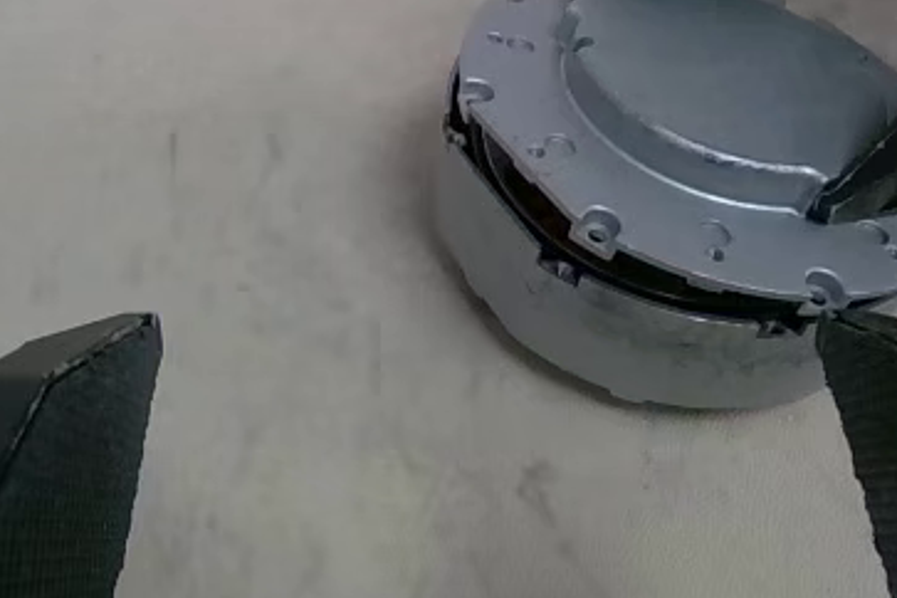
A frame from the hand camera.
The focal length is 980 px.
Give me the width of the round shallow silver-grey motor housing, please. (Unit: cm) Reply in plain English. 7.8 cm or so.
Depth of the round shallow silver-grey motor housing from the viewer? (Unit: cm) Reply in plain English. 15.4 cm from the camera.
